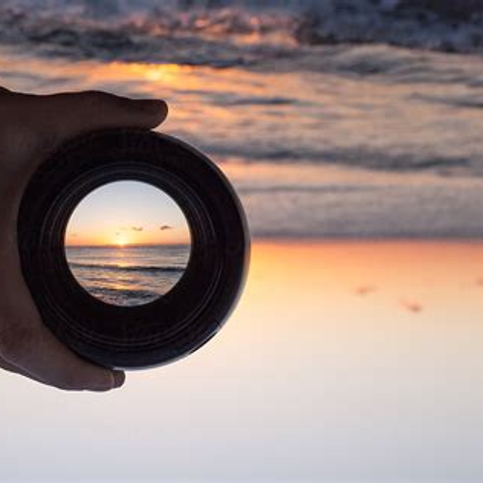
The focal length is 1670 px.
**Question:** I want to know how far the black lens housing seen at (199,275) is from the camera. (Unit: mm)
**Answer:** About 577 mm.

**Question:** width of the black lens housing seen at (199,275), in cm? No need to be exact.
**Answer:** About 8 cm.

